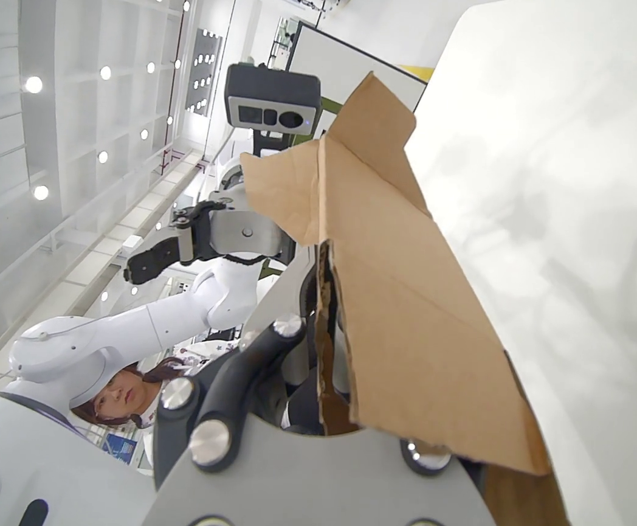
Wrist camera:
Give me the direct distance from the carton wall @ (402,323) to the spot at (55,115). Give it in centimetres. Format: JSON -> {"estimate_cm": 576}
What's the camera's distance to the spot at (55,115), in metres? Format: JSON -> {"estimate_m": 3.89}
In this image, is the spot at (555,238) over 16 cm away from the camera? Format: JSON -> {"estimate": true}
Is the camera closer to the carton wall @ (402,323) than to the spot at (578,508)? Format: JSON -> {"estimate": true}
